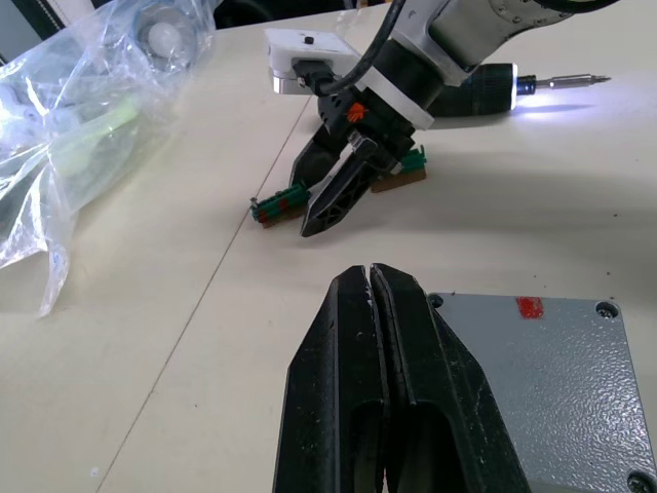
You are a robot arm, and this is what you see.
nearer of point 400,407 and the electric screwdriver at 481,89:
point 400,407
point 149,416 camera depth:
23.4 centimetres
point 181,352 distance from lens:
25.9 centimetres
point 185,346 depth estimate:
26.1 centimetres
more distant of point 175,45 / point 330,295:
point 175,45
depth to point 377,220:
28.3 centimetres
